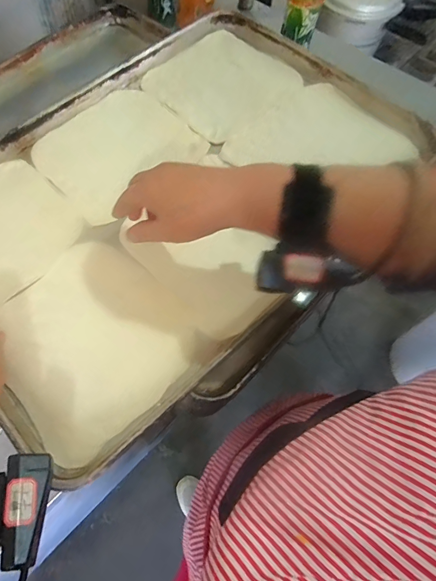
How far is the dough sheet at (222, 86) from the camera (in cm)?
53.9
